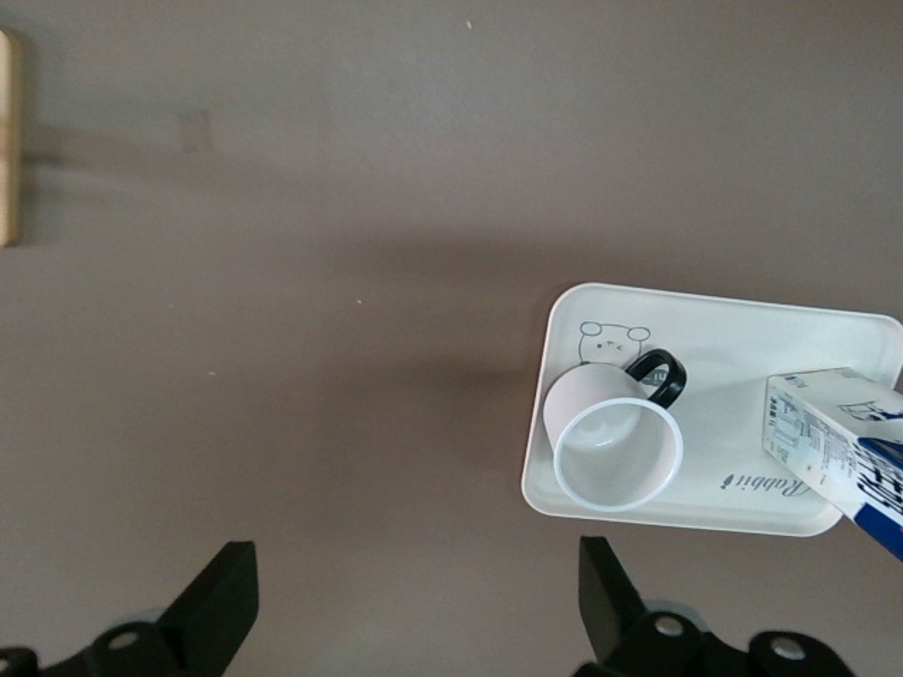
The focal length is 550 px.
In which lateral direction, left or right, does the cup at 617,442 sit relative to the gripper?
Right!
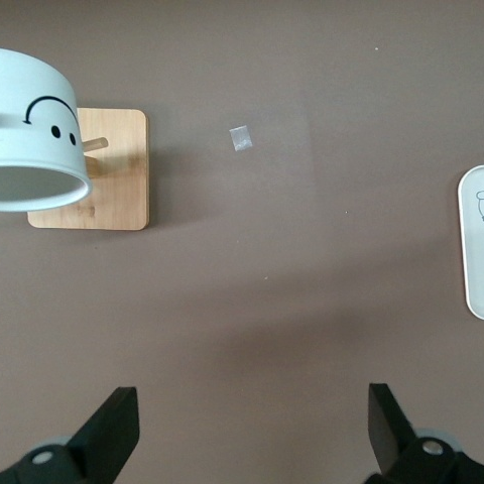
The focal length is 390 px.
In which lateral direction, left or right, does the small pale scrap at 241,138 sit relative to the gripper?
Left!
